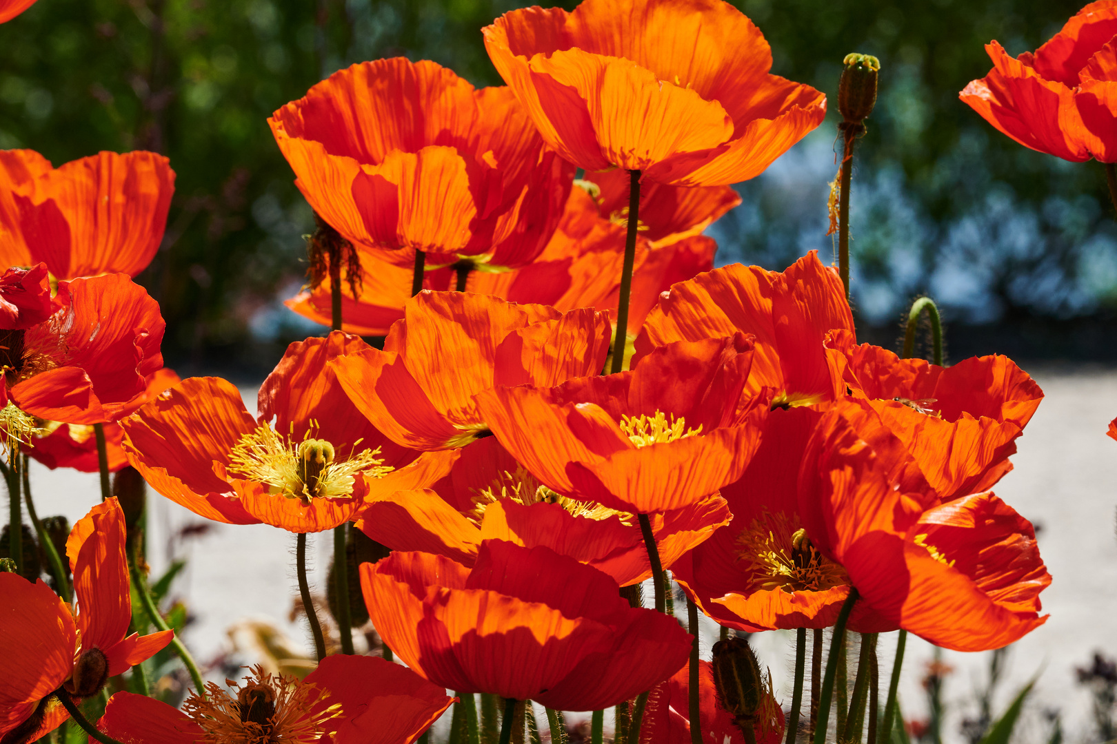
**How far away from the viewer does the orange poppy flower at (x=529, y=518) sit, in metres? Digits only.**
0.382

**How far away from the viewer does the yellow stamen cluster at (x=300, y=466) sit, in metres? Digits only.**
0.456

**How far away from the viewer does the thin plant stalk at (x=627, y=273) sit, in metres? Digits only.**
0.439

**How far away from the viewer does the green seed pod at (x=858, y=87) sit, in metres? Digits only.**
0.467

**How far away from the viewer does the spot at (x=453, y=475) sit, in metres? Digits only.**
0.429

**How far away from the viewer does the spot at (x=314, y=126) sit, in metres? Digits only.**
0.481

